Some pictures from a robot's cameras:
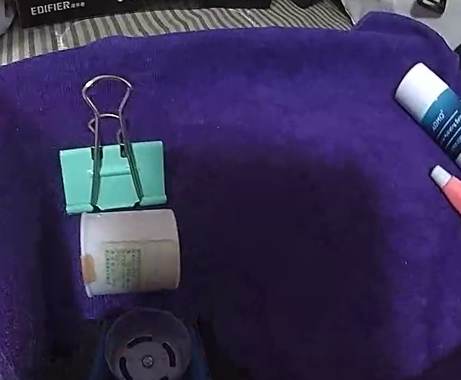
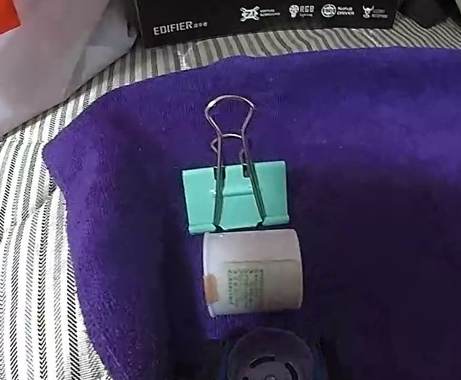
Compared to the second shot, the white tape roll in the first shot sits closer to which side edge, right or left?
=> Left
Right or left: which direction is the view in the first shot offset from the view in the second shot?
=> Right
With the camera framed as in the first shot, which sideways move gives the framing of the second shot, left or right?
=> Left
